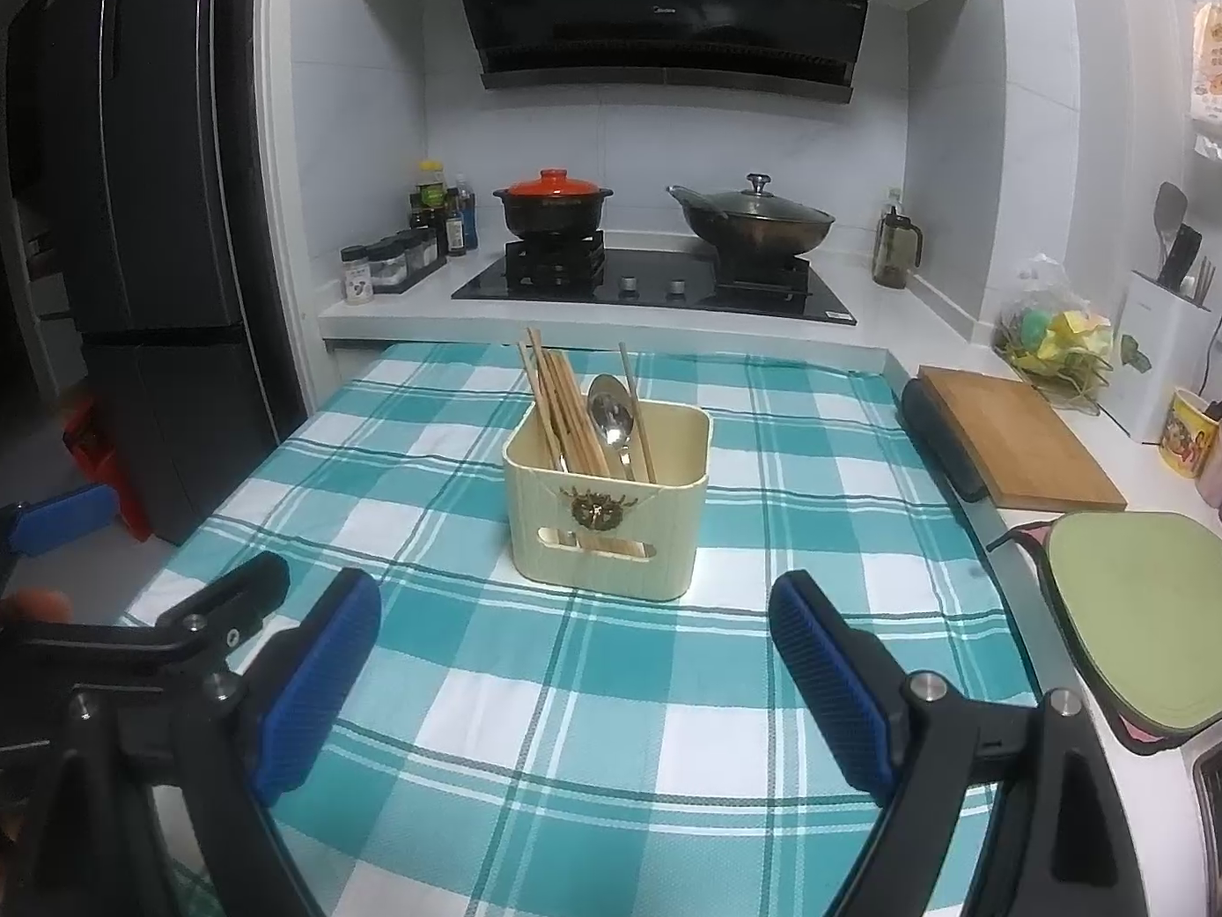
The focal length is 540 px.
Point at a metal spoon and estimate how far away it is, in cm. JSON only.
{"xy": [607, 401], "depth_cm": 48.2}
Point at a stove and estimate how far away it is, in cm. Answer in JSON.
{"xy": [578, 269], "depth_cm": 106.7}
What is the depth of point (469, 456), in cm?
63.2
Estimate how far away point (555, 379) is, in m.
0.498
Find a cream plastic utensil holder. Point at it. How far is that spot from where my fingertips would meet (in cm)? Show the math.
Where the fingertips would meet: at (576, 569), depth ≈ 12.9 cm
Cream plastic utensil holder: at (548, 504), depth ≈ 41.4 cm
Ahead = object depth - fingertip depth = 41.4 - 12.9 = 28.5 cm
Right of the fingertips ≈ -1.9 cm
Down from the fingertips ≈ 2.8 cm
Straight-line distance = √(ahead² + right² + down²) = √(28.5² + (-1.9)² + 2.8²) = 28.7 cm
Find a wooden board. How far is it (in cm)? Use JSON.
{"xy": [1033, 464], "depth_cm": 44.0}
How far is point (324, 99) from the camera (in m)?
0.832
